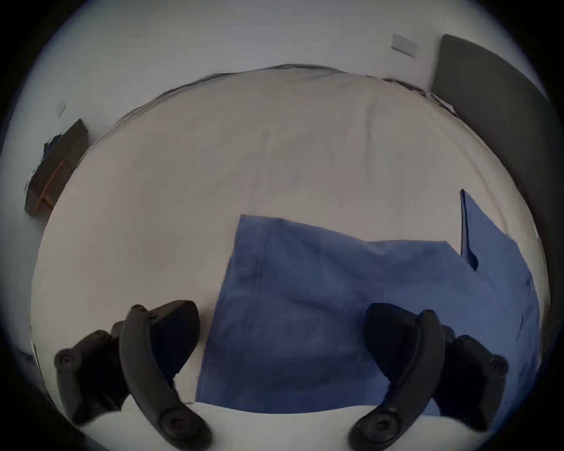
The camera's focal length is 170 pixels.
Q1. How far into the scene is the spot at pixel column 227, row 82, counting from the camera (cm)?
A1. 21.7 centimetres

